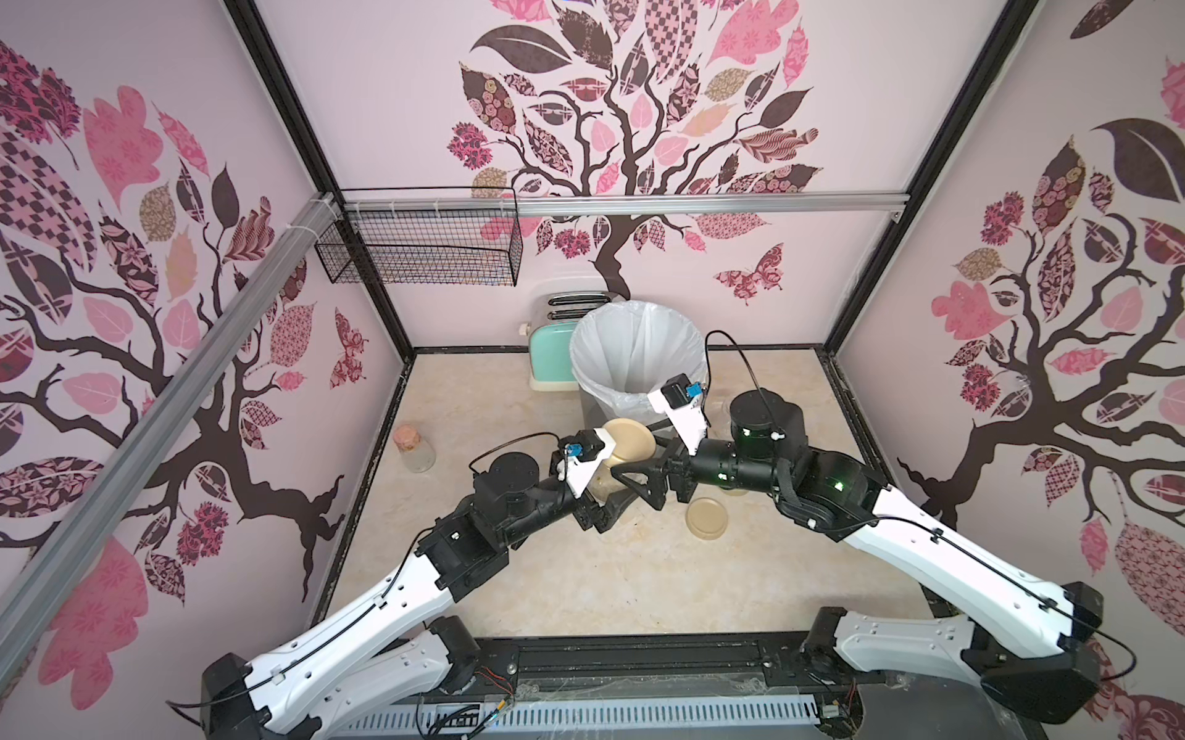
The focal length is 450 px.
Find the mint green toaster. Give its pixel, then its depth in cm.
(550, 337), 102.5 cm
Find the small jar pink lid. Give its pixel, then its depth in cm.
(416, 451), 93.8 cm
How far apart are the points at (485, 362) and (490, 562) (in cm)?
78.3
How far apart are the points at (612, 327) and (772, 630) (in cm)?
64.1
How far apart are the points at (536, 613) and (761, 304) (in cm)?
91.6
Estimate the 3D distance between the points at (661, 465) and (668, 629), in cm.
43.8
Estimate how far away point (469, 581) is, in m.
0.498
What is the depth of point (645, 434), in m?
0.626
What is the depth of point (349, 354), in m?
1.003
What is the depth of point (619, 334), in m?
0.953
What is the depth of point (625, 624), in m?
0.801
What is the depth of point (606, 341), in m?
0.965
